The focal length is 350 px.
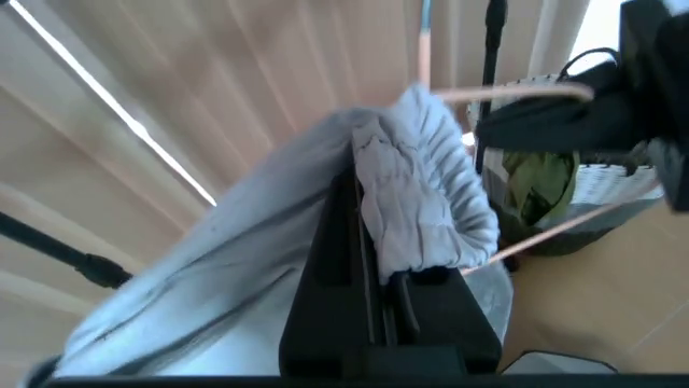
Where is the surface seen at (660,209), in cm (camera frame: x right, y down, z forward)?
(99.2, 6.3, 110.0)

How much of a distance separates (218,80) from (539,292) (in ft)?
3.465

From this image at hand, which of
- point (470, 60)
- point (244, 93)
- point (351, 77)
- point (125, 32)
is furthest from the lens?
point (470, 60)

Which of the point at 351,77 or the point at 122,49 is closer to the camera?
the point at 122,49

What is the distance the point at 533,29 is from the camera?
1168 millimetres

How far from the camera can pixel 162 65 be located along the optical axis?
654 millimetres

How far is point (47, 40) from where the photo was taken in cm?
50.4

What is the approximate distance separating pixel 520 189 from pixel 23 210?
1004 millimetres

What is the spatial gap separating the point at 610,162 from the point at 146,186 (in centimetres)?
102.6

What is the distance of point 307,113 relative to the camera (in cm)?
90.5

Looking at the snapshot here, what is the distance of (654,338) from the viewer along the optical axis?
93.0 centimetres

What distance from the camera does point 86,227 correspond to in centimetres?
72.9

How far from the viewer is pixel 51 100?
0.578 meters

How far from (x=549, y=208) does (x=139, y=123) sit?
895mm

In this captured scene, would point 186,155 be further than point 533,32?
No

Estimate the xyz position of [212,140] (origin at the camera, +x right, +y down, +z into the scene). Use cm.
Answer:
(-29.7, -11.3, 81.1)

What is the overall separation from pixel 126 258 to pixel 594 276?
4.192ft

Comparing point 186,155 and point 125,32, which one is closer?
point 125,32

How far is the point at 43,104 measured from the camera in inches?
22.97

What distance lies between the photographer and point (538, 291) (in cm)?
106.5

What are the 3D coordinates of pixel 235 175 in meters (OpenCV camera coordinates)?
(-0.273, -0.038, 0.902)

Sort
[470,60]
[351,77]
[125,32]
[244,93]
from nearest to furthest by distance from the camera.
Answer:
1. [125,32]
2. [244,93]
3. [351,77]
4. [470,60]

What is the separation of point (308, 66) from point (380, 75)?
24.2cm
